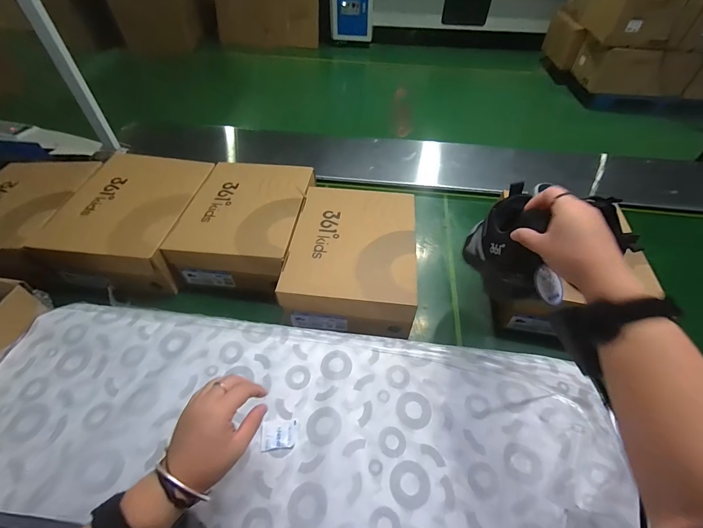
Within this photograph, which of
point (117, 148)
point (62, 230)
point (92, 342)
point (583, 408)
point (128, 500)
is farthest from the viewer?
point (117, 148)

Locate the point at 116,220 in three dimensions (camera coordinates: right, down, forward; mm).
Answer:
(-454, -83, 619)

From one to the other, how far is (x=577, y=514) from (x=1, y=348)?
761mm

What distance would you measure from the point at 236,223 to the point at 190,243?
0.091 m

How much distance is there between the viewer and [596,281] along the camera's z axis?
0.290 m

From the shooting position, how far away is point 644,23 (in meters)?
1.671

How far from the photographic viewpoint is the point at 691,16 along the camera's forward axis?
1567 mm

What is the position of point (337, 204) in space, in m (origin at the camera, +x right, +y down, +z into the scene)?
(-0.029, -0.125, 0.672)

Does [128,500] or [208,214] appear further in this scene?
[208,214]

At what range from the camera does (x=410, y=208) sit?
66.9 cm

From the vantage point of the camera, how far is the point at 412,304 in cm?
53.7

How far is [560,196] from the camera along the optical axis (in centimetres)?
32.2

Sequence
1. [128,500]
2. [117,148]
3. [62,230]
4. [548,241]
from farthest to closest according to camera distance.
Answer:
1. [117,148]
2. [62,230]
3. [548,241]
4. [128,500]

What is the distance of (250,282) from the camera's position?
29.48 inches

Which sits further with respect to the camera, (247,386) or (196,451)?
(247,386)

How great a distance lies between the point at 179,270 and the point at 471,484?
0.596 meters

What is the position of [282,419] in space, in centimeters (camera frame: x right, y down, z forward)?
(-9.4, 21.0, 43.5)

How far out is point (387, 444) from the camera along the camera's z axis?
16.37 inches

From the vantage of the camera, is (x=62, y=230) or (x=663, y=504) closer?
(x=663, y=504)

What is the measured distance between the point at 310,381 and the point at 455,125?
2366mm

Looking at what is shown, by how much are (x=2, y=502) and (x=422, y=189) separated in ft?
3.023

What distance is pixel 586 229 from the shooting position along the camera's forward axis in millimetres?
297

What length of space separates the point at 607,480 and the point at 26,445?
70.0 cm
